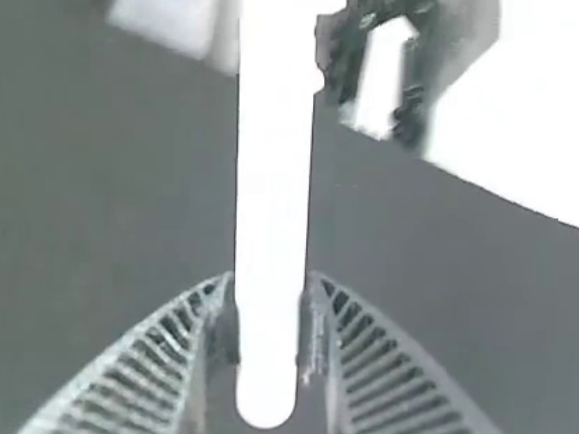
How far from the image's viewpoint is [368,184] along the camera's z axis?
0.423 meters

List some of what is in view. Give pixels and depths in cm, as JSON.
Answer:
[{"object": "slim white stick", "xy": [273, 141], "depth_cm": 11.9}, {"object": "white pen", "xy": [273, 113], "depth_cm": 11.7}]

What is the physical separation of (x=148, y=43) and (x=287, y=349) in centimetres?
32.1

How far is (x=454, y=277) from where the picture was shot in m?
0.418

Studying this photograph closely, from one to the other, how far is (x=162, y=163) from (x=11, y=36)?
4.61 inches

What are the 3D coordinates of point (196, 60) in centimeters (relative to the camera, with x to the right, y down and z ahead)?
(-6.1, -10.4, 41.5)

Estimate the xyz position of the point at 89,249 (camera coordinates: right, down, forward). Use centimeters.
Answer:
(-10.8, 1.8, 34.5)

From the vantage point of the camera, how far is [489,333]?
0.409 meters

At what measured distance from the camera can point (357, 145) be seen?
1.420 ft

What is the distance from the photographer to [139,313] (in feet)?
1.119

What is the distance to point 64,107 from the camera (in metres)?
0.371

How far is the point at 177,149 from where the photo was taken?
385 millimetres

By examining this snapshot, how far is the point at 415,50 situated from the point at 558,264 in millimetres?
817

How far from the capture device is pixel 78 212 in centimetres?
35.1

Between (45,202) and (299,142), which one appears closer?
(299,142)

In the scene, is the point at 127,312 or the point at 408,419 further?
the point at 127,312

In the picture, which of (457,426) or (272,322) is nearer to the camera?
(457,426)
